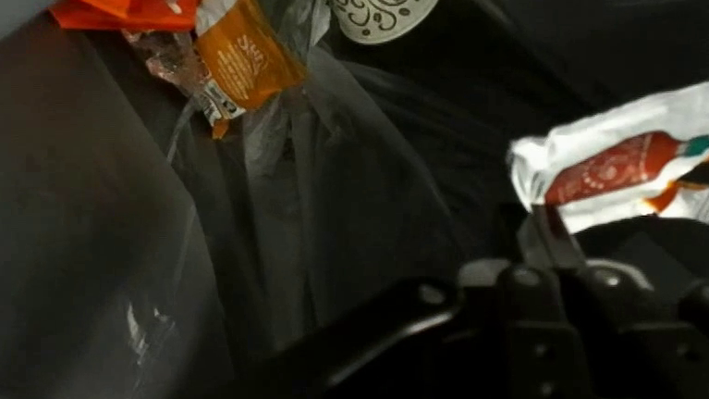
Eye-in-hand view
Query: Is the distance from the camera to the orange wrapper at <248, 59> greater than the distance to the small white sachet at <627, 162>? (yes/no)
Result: yes
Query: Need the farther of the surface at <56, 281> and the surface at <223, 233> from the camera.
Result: the surface at <223, 233>
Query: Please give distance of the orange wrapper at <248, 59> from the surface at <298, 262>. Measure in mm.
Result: 144 millimetres
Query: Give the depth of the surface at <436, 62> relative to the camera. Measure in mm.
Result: 475 millimetres
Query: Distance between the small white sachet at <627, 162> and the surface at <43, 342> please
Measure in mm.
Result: 218 millimetres
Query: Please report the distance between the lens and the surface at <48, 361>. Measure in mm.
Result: 262 millimetres
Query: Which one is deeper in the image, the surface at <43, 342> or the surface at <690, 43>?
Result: the surface at <690, 43>
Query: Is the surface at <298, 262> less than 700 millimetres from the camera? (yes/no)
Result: yes
